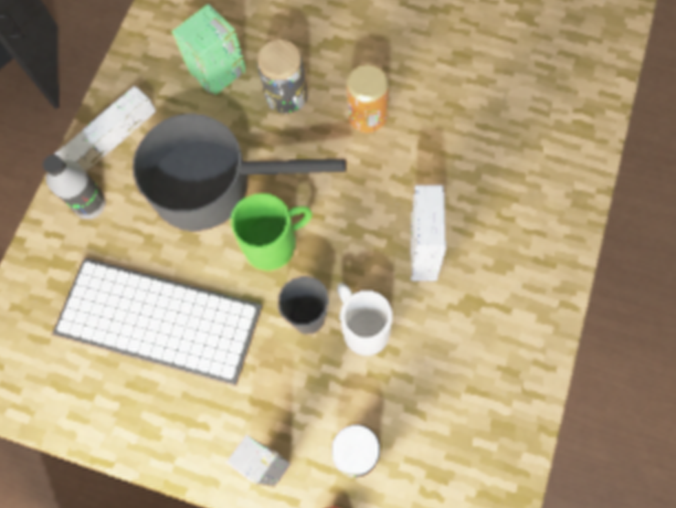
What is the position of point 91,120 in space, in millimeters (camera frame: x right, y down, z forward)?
(-426, -233, 1389)

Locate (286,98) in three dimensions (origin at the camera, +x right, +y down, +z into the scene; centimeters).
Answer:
(-8.7, -26.1, 131.9)

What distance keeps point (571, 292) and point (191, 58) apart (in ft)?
2.392

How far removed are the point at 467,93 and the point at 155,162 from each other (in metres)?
0.547

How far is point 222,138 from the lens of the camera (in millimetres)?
1326

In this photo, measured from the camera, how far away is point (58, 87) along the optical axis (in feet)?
7.895

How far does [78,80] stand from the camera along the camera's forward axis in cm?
241.9

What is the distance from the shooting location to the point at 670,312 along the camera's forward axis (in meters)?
2.128

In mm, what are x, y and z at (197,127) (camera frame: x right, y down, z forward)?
(-231, -211, 1314)

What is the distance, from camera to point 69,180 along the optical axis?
1.215 m

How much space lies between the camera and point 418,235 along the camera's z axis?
111.6 centimetres

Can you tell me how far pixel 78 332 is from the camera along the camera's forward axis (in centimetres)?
126.1

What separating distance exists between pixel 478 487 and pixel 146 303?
1.892 feet

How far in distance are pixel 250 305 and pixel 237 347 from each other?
68 mm

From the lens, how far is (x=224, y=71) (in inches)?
53.41

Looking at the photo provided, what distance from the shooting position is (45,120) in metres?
2.384
